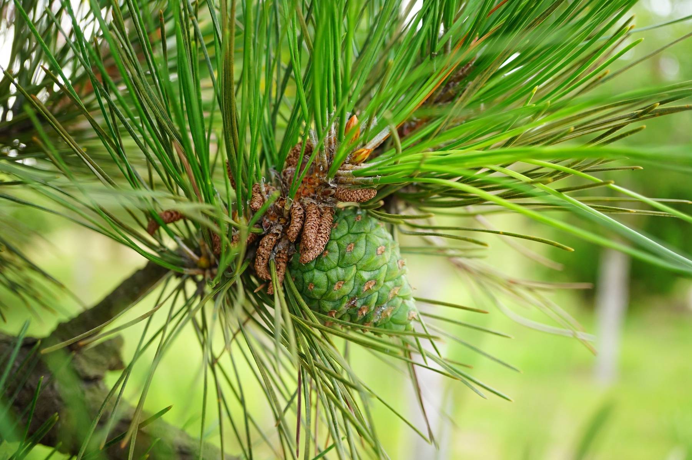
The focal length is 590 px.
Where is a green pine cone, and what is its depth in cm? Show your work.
Pixel: (358, 275)
Endpoints: (328, 243), (408, 329)
Size in pixels = √((408 - 328)² + (329 - 243)²) = 117 px
Actual size ≈ 5.0 cm
Distance from the camera = focal length · actual size / size in pixels = 590 · 5.0 / 117 = 25.2 cm
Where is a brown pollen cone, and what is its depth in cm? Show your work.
Pixel: (320, 236)
Endpoints: (306, 263), (333, 208)
Size in pixels = √((333 - 306)² + (263 - 208)²) = 61 px
Actual size ≈ 2.5 cm
Distance from the camera = focal length · actual size / size in pixels = 590 · 2.5 / 61 = 24.2 cm
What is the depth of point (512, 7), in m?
0.241
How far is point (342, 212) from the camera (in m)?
0.260
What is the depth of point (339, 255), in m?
0.247
